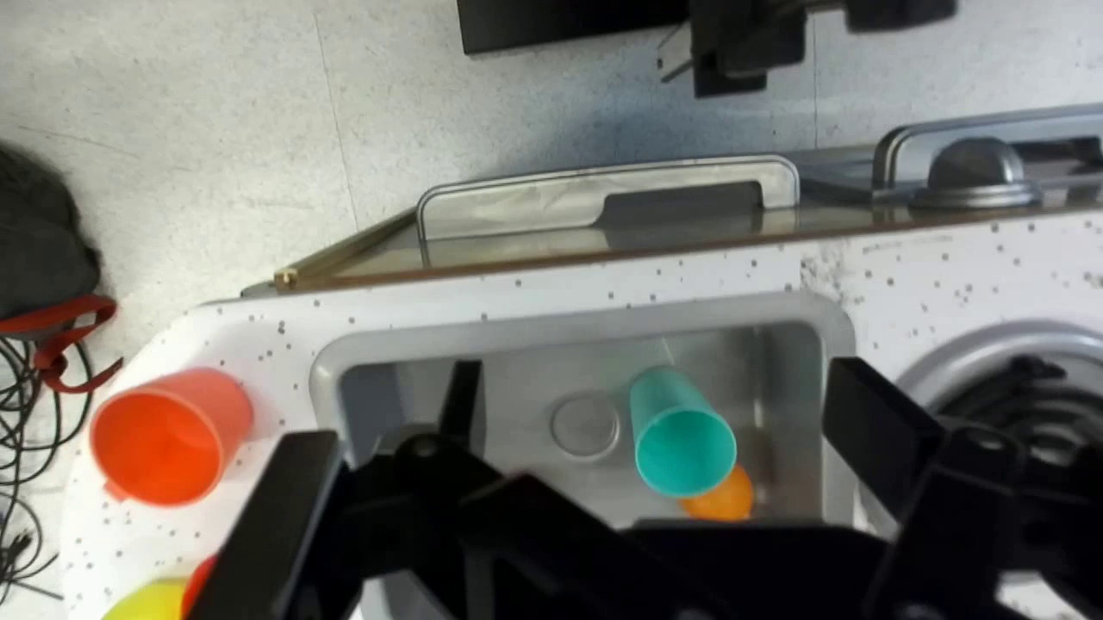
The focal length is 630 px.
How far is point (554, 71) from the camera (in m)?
0.783
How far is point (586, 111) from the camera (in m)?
0.793
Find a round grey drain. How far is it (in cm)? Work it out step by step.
Location: (585, 427)
Edge pixels: (549, 424), (621, 424)
Apparent span = 621 - 549 = 72 px
Physical span ≈ 4.3 cm
Distance = focal length * physical span / apparent span = 630 * 4.3 / 72 = 37.6 cm
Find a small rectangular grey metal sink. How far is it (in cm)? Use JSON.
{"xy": [560, 331], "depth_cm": 28.9}
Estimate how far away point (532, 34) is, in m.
0.752
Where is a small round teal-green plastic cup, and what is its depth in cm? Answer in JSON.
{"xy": [679, 429], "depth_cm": 31.8}
